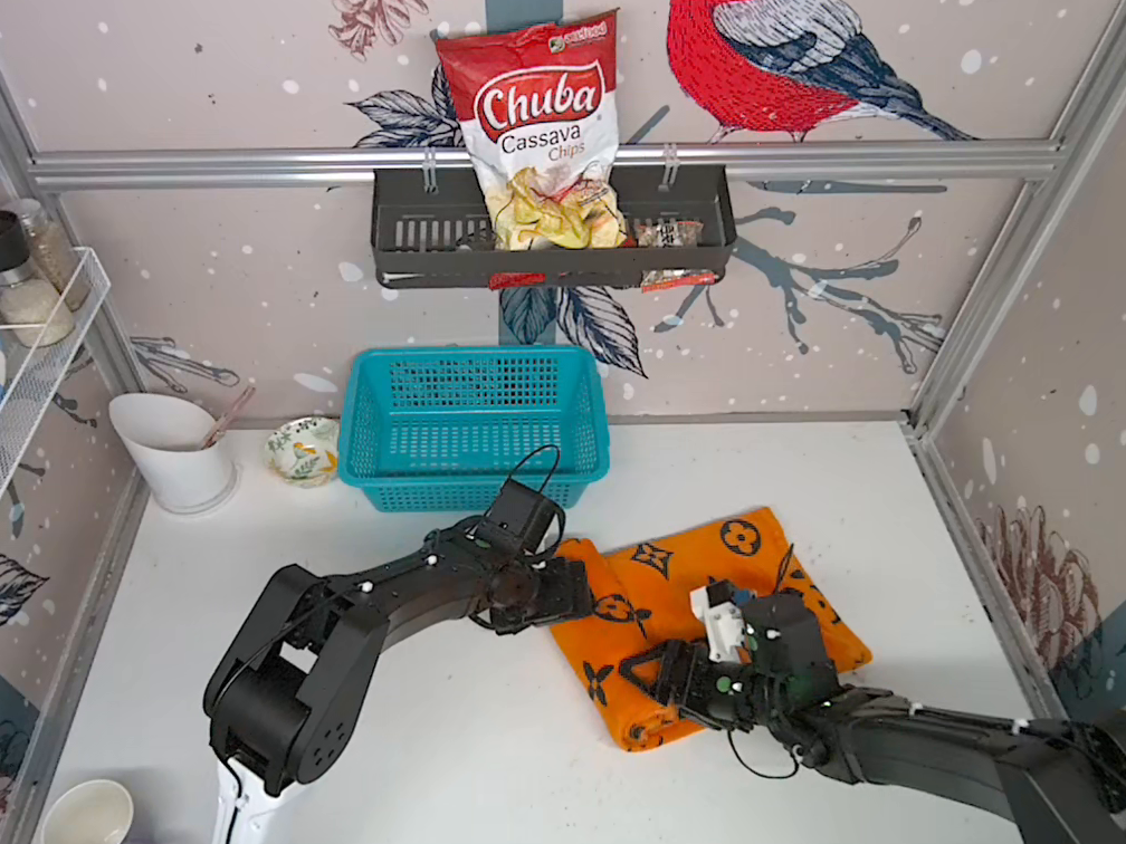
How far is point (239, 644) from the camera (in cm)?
57.2
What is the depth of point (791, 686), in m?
0.723
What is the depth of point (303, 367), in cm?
121.6
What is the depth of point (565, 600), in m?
0.892
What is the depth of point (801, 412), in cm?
128.1
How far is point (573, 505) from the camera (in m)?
1.118
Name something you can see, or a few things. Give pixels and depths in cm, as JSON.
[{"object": "white ceramic utensil cup", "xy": [177, 443], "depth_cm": 110.8}, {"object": "white mug", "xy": [86, 819], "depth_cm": 77.9}, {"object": "small patterned bowl", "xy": [305, 452], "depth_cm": 117.9}, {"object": "teal plastic basket", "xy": [422, 429], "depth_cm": 123.5}]
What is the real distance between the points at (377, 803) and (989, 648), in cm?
75.8
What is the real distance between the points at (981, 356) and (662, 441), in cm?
45.6
